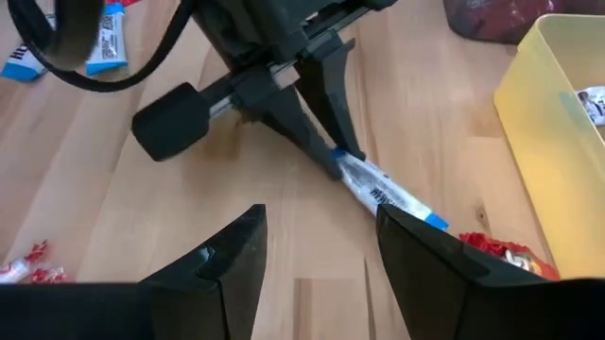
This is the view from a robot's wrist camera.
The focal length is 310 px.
Seen from the gripper's frame, the fingertips reach the yellow bin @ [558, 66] by moving 14.8 cm right, 4.8 cm up and 10.2 cm forward.
